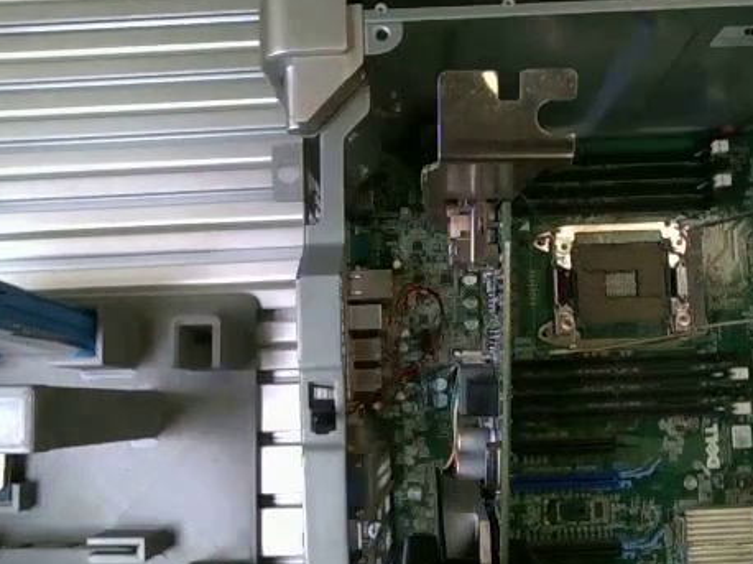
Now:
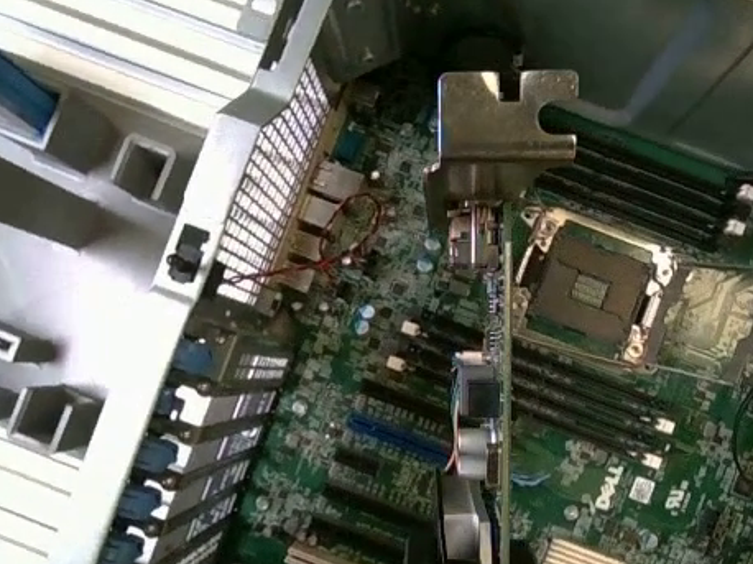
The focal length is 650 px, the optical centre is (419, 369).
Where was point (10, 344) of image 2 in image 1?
[136, 546]
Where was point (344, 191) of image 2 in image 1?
[380, 290]
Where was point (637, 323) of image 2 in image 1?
[673, 295]
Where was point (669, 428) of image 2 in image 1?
[745, 374]
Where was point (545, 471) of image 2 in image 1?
[652, 456]
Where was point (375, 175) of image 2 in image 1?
[397, 264]
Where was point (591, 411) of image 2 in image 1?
[668, 388]
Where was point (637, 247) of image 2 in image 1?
[644, 231]
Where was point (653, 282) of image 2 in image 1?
[672, 254]
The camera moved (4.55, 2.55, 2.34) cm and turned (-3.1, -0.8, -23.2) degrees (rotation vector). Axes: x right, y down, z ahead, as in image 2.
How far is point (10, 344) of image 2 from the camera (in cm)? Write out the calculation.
Match in image 1: (136, 546)
Lens distortion: small
With the camera's turn undone = (136, 546) rotated by (3.1, 0.8, 23.2) degrees = (110, 387)
Disparity in x = 110 - 10 = 100 px
Pixels from centre = 110 - 419 = -309 px
Depth = (focal length · move right - pixels from centre · move ahead) / disparity = (650 · 4.55 - (-309) · 2.34) / 100 = (2957.5 - (-723.06)) / 100 = 3680.56 / 100 = 36.8 cm
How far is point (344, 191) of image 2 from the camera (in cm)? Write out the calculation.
Match in image 1: (380, 290)
Lens distortion: small
With the camera's turn undone = (380, 290) rotated by (3.1, 0.8, 23.2) degrees = (430, 248)
Disparity in x = 430 - 344 = 86 px
Pixels from centre = 430 - 419 = 11 px
Depth = (focal length · move right - pixels from centre · move ahead) / disparity = (650 · 4.55 - 11 · 2.34) / 86 = (2957.5 - 25.74) / 86 = 2931.76 / 86 = 34.1 cm
